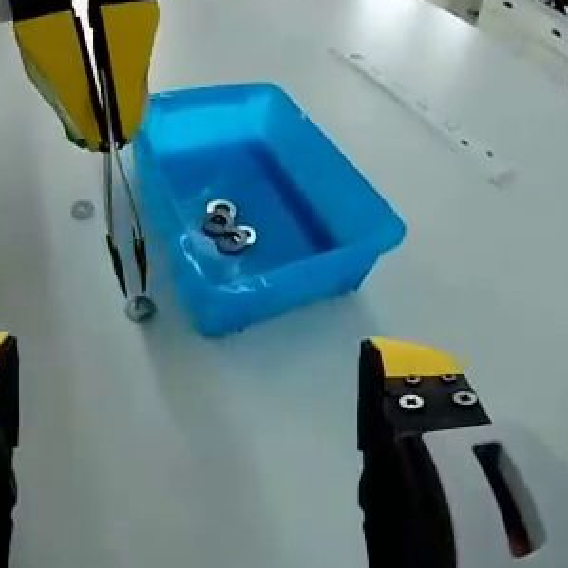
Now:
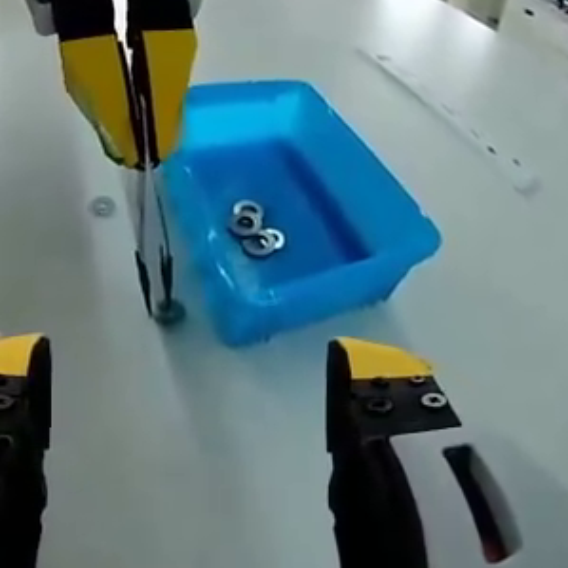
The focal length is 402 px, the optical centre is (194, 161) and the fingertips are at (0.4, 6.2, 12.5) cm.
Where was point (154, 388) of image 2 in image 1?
[132, 382]
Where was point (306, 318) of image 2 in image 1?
[279, 308]
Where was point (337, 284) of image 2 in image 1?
[307, 274]
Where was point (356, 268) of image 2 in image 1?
[324, 259]
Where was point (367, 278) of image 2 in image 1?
[336, 268]
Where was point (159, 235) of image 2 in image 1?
[130, 219]
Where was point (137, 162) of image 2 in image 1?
[101, 143]
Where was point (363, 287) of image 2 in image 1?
[333, 277]
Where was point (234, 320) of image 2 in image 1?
[208, 313]
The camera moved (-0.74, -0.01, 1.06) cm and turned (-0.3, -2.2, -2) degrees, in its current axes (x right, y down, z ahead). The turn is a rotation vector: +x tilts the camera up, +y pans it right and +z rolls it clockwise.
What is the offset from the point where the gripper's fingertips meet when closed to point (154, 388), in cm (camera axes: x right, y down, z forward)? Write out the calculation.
In image 1: (132, 382)
Lens distortion: too large to triangulate
Depth ≈ 16.5 cm
Right of the camera ≈ -1.8 cm
Down from the camera ≈ 10.5 cm
Offset = (right, down, depth) − fingertips = (-1.8, 10.5, 16.5) − (0.4, 6.2, 12.5) = (-2.2, 4.3, 4.0) cm
Between the fingers? no
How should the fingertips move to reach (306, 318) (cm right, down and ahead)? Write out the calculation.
In image 1: (279, 308)
Lens distortion: too large to triangulate
Depth ≈ 18.3 cm
Right of the camera ≈ 5.6 cm
Down from the camera ≈ 7.8 cm
Offset = (right, down, depth) − fingertips = (5.6, 7.8, 18.3) − (0.4, 6.2, 12.5) = (5.2, 1.6, 5.8) cm
Between the fingers? no
